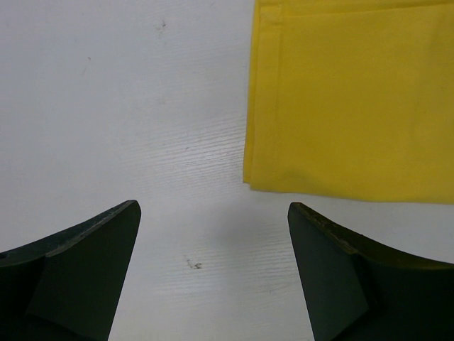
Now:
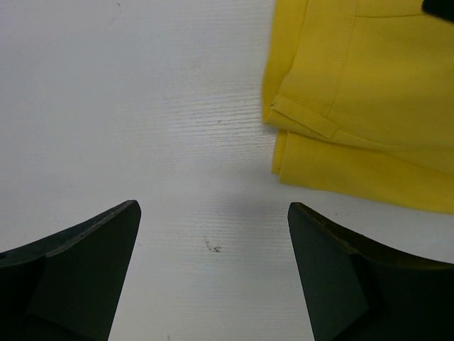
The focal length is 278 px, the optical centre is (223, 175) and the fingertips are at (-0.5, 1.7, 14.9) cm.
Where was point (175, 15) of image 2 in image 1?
[139, 62]
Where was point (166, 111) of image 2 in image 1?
[138, 145]
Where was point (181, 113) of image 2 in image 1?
[152, 145]
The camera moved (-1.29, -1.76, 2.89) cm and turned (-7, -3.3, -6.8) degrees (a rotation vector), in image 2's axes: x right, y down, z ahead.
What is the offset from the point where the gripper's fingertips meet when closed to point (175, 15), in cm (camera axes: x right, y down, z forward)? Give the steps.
Same point in image 1: (139, 62)
Lens distortion: small
Without the rotation = (139, 62) rotated by (7, 3.3, 6.8) degrees = (168, 13)
Parallax in x = 168 − 175 = -7 px, too small to triangulate
Depth by eye ≈ 27.3 cm
Right of the camera = (x − centre x) × depth / focal length = (175 − 223) × 27.3 / 278 = -4.7 cm
Down from the camera = (y − centre y) × depth / focal length = (15 − 175) × 27.3 / 278 = -15.7 cm
From the fingertips = (right, down, depth) − fingertips = (-4.7, -15.7, 27.3) − (-0.5, 1.7, 14.9) = (-4.2, -17.4, 12.4) cm
Between the fingers? no
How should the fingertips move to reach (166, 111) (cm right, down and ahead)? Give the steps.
Same point in image 1: (138, 145)
Lens distortion: small
Without the rotation = (138, 145) rotated by (7, 3.3, 6.8) degrees = (160, 102)
Parallax in y = 102 − 111 = -9 px, too small to triangulate
Depth by eye ≈ 28.2 cm
Right of the camera = (x − centre x) × depth / focal length = (166 − 223) × 28.2 / 278 = -5.8 cm
Down from the camera = (y − centre y) × depth / focal length = (111 − 175) × 28.2 / 278 = -6.5 cm
From the fingertips = (right, down, depth) − fingertips = (-5.8, -6.5, 28.2) − (-0.5, 1.7, 14.9) = (-5.3, -8.2, 13.3) cm
Between the fingers? no
